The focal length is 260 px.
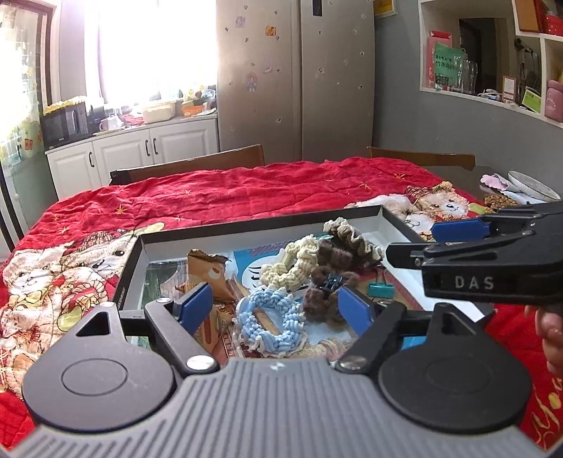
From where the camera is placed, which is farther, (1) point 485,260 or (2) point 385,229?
(2) point 385,229

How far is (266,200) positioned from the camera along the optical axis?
1.451 ft

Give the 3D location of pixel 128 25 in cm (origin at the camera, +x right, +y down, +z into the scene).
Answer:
(-122.8, -162.6, 141.9)

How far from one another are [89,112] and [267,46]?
1.303 m

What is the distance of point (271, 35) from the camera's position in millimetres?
1100

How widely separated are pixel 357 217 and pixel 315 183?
193 mm

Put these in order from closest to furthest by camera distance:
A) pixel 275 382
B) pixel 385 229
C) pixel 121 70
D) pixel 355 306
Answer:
pixel 275 382 < pixel 355 306 < pixel 385 229 < pixel 121 70

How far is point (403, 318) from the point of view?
0.282ft

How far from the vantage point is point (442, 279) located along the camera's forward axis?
11.9 cm

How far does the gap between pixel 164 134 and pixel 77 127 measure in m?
0.694

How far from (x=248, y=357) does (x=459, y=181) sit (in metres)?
0.693

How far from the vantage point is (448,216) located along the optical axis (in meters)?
0.385

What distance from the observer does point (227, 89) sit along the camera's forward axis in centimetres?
119.9

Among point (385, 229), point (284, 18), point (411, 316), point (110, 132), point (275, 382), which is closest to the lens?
point (275, 382)

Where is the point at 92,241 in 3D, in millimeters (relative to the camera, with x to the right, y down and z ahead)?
(-293, 28, 337)

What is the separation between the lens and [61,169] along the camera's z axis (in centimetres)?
141.7

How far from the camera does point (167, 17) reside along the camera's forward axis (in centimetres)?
146.6

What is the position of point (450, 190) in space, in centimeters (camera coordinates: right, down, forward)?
(36.6, -7.1, 46.5)

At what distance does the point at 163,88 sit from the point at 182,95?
21.2 centimetres

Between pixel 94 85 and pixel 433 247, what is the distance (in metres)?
2.429

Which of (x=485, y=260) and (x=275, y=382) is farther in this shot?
(x=485, y=260)

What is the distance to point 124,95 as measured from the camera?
1707 millimetres

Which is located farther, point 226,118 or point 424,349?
point 226,118
